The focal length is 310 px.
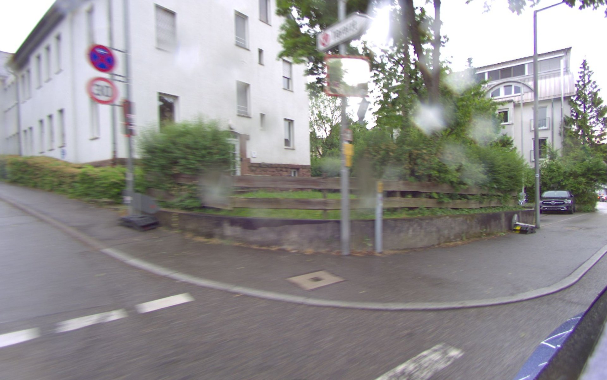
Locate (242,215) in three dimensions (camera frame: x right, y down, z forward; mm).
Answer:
(-1111, 542, 6097)

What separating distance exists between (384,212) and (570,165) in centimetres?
2418

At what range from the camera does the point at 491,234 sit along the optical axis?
367 inches

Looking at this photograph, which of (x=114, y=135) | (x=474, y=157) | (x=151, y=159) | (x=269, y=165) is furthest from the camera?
(x=269, y=165)

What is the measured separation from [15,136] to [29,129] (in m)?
3.30

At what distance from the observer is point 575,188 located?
913 inches

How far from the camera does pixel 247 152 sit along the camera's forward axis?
15.5 metres

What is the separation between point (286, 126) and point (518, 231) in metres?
13.6

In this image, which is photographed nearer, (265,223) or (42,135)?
(265,223)

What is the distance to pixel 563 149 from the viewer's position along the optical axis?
91.0 feet

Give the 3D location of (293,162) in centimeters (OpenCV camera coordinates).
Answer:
(-34, -133, 1815)

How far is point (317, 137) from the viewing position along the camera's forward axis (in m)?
39.6

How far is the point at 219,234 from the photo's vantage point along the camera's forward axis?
621 cm

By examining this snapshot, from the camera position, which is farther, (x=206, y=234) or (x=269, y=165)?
(x=269, y=165)

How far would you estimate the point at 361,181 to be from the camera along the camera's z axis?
274 inches

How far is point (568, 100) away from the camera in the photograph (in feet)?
90.2

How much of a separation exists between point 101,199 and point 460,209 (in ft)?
33.2

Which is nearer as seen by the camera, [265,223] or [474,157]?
[265,223]

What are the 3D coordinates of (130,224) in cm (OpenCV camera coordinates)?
(-364, 79, 677)

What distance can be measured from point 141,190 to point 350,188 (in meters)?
5.45

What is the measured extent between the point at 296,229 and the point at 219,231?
1.52 meters

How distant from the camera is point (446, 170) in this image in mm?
8297

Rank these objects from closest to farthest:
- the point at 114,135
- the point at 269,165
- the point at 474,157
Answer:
1. the point at 474,157
2. the point at 114,135
3. the point at 269,165
